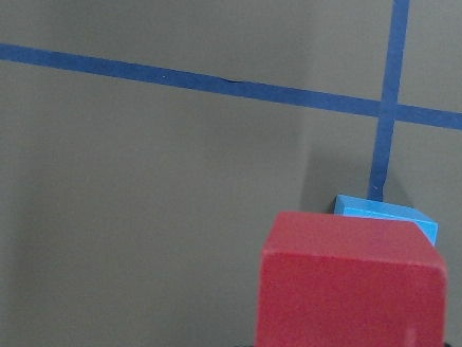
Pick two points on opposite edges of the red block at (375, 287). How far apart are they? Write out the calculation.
Real size ≈ 5.0 cm
Edges: (260, 283), (446, 290)
Size in pixels = √((446 − 260)² + (290 − 283)²) = 186 px
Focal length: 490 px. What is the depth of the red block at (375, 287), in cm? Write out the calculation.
Depth = focal length × real size ÷ size in pixels = 490 × 5.0 ÷ 186 = 13.2 cm
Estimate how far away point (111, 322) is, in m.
0.291
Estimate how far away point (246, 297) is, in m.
0.291
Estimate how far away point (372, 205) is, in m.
0.274
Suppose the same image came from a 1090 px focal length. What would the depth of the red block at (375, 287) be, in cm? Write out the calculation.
Depth = focal length × real size ÷ size in pixels = 1090 × 5.0 ÷ 186 = 29.3 cm
